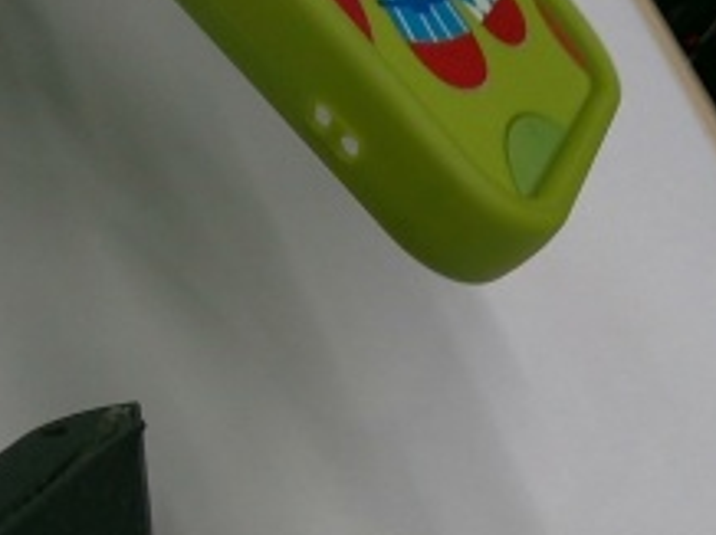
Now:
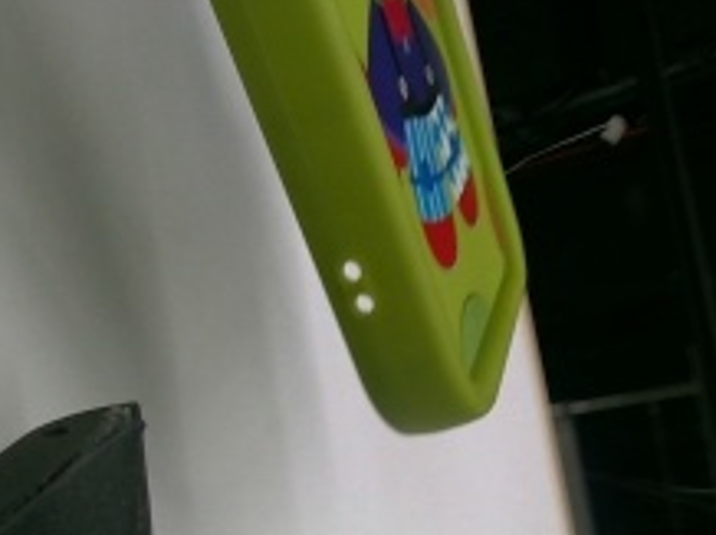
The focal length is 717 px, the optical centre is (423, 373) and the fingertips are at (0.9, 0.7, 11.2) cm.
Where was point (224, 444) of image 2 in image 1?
[393, 378]
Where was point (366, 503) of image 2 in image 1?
[574, 405]
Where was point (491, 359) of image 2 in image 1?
[562, 172]
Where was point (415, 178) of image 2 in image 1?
[389, 1]
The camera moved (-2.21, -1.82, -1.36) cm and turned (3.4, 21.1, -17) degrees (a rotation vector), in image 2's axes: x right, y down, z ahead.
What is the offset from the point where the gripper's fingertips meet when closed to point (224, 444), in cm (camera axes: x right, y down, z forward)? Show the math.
In image 1: (393, 378)
Lens distortion: small
Without the rotation = (393, 378) rotated by (-3.4, -21.1, 17) degrees = (108, 371)
Shift in x = 108 - 224 = -116 px
Pixels from centre = 108 - 423 = -315 px
Depth = (focal length × move right - pixels from centre × move ahead) / shift = (717 × (-2.21) - (-315) × (-1.36)) / (-116) = (-1584.57 - 428.4) / (-116) = -2012.97 / (-116) = 17.4 cm
Right of the camera = (x - centre x) × depth / focal length = (224 - 423) × 17.4 / 717 = -4.8 cm
Down from the camera = (y - centre y) × depth / focal length = (444 - 373) × 17.4 / 717 = 1.7 cm
Offset = (right, down, depth) - fingertips = (-4.8, 1.7, 17.4) - (0.9, 0.7, 11.2) = (-5.7, 1.0, 6.2) cm
Between the fingers? no
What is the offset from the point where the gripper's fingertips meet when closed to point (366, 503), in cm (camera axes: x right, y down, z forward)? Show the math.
In image 1: (574, 405)
Lens distortion: small
Without the rotation = (574, 405) rotated by (-3.4, -21.1, 17) degrees = (288, 451)
Shift in x = 288 - 366 = -78 px
Pixels from centre = 288 - 423 = -135 px
Depth = (focal length × move right - pixels from centre × move ahead) / shift = (717 × (-2.21) - (-135) × (-1.36)) / (-78) = (-1584.57 - 183.6) / (-78) = -1768.17 / (-78) = 22.7 cm
Right of the camera = (x - centre x) × depth / focal length = (366 - 423) × 22.7 / 717 = -1.8 cm
Down from the camera = (y - centre y) × depth / focal length = (503 - 373) × 22.7 / 717 = 4.1 cm
Offset = (right, down, depth) - fingertips = (-1.8, 4.1, 22.7) - (0.9, 0.7, 11.2) = (-2.7, 3.4, 11.5) cm
Between the fingers? no
